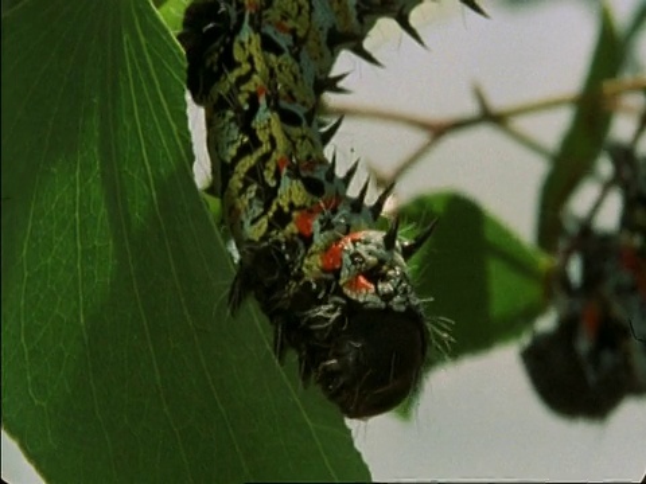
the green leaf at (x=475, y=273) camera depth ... 18.2 cm
